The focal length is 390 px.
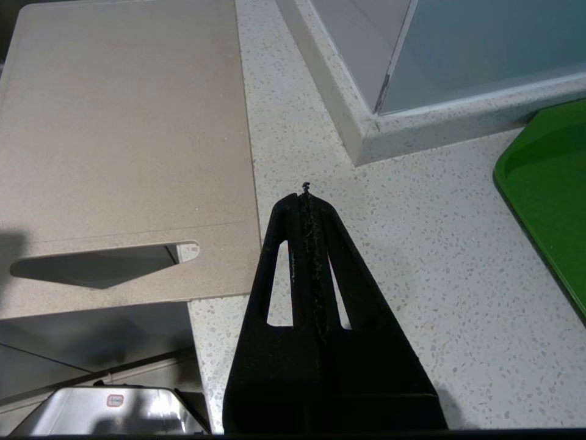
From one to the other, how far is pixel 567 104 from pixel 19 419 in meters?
1.302

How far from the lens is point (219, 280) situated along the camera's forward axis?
294 mm

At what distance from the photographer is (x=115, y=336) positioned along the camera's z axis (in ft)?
2.392

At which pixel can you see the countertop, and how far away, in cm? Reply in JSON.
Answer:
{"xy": [392, 275], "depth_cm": 30.8}

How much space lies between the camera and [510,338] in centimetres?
28.4

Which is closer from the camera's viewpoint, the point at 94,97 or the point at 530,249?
the point at 530,249

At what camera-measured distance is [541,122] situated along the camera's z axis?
373 mm

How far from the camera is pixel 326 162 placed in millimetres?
376

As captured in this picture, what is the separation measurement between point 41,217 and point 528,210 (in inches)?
16.49

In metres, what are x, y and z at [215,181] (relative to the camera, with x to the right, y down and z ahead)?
(-0.070, -0.034, 0.349)

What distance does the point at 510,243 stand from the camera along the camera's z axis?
32.8cm

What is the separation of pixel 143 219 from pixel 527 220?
31.6cm

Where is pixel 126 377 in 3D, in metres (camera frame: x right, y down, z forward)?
(-0.458, 0.430, 1.042)

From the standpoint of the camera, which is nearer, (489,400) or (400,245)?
(489,400)

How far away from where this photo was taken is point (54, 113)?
0.383 m

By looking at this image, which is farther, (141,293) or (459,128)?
(459,128)

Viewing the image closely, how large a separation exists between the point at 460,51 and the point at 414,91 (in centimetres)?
4.3

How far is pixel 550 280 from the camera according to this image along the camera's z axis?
0.310 meters
